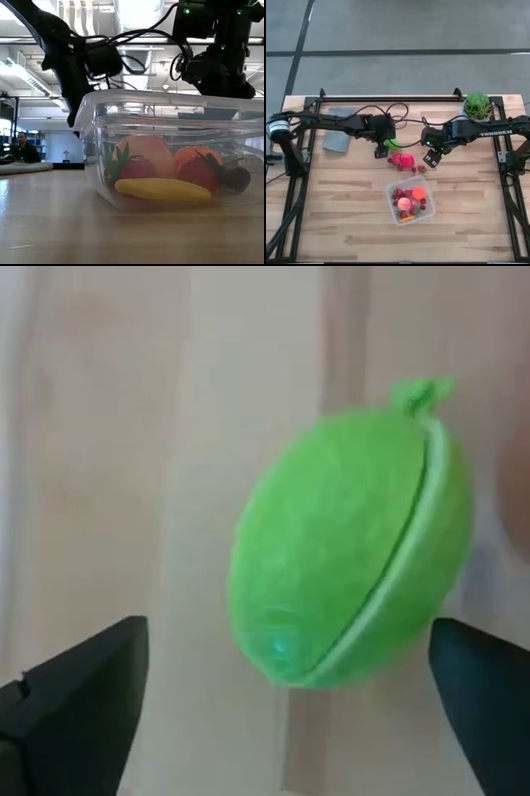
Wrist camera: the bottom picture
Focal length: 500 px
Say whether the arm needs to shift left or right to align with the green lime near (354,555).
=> right
